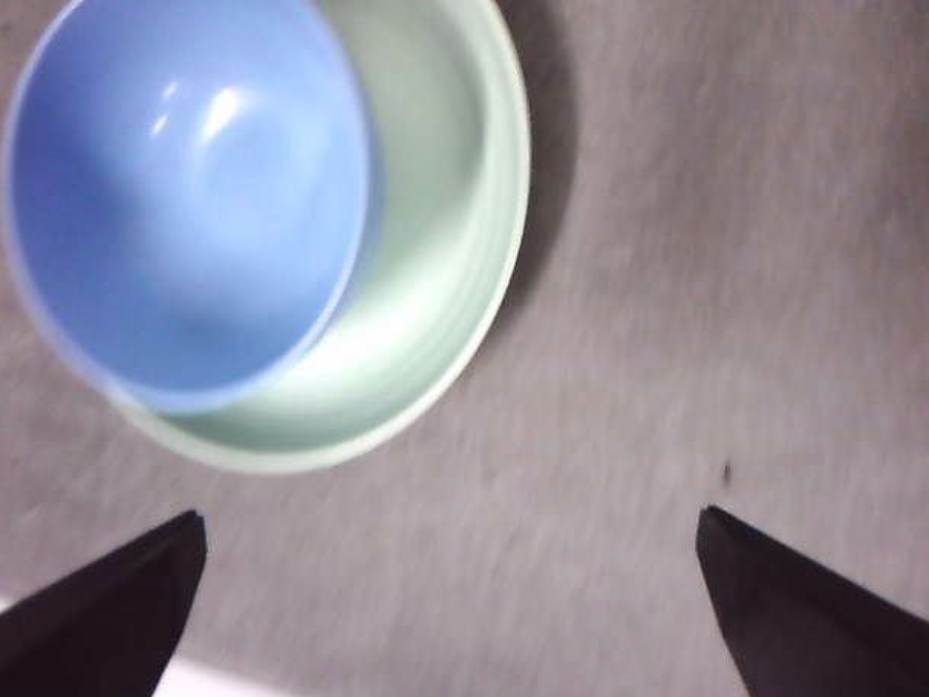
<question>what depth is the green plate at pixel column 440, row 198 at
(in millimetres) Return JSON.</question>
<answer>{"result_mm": 255}</answer>
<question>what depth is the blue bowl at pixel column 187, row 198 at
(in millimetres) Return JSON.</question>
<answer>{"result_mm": 282}</answer>
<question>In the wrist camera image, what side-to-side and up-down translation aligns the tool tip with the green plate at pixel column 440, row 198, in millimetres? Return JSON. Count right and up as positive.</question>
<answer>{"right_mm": -5, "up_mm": 38}</answer>
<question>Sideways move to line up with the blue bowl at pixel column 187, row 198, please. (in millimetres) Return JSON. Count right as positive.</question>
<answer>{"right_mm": -108}</answer>
